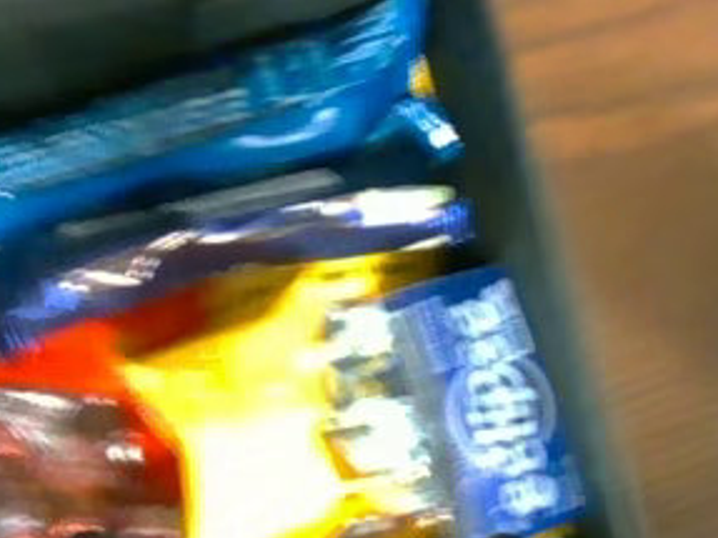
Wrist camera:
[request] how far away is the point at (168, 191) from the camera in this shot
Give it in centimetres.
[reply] It's roughly 21.8 centimetres from the lens.
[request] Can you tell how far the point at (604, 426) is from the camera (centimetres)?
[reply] I'd say 22.0 centimetres.
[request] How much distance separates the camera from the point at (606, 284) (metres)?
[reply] I'd estimate 0.307 metres.
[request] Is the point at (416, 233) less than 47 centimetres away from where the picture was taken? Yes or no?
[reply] yes
